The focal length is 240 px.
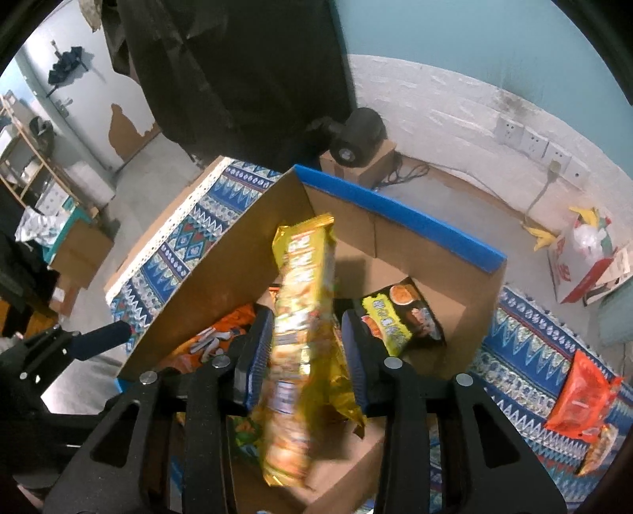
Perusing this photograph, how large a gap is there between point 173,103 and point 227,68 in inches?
7.66

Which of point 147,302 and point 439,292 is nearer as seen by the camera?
point 439,292

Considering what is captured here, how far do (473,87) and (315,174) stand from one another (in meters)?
0.61

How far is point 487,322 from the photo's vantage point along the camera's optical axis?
0.386 feet

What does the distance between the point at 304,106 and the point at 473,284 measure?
651 millimetres

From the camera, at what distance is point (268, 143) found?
61.6cm

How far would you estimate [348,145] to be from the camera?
671 mm

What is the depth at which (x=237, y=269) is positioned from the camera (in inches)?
9.91

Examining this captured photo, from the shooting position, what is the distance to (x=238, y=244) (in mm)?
238

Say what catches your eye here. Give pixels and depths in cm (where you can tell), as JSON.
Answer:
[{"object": "white bag", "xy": [589, 241]}, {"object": "box", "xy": [400, 221], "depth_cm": 19.7}, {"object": "orange-red snack bag", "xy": [577, 399]}]

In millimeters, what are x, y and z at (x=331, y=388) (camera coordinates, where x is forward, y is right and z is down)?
(159, 18, 96)

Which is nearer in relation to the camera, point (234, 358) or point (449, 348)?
point (234, 358)

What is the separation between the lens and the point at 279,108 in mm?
565

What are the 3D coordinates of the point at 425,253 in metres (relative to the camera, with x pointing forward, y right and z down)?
(0.206, 0.109, -0.003)

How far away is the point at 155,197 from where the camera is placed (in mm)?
1215

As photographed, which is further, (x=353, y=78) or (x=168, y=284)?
(x=353, y=78)

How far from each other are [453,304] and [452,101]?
2.055 feet

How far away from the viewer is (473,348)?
0.387 feet
